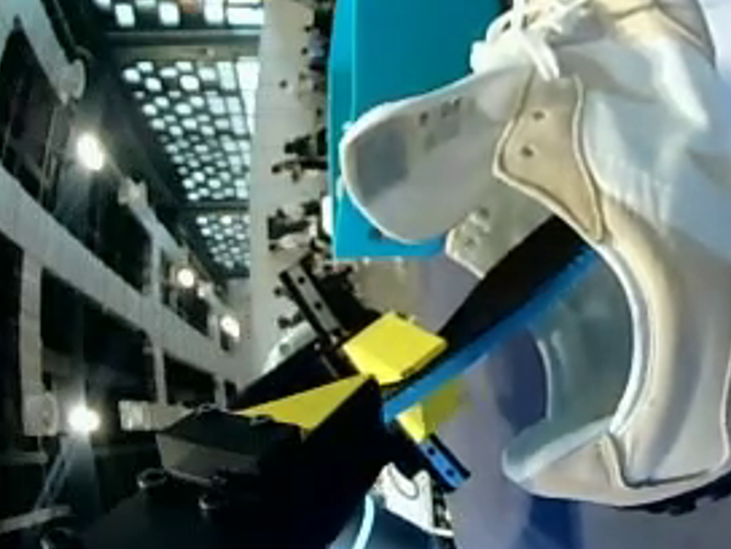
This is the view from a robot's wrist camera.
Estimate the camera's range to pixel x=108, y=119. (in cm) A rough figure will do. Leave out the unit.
713

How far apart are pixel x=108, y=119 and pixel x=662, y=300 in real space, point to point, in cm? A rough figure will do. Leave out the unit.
817

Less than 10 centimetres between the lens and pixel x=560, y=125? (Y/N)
N

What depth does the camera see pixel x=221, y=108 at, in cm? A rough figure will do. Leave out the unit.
734

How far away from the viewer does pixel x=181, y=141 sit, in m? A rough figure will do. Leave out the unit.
7.53

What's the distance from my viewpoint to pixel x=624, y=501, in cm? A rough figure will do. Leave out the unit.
16

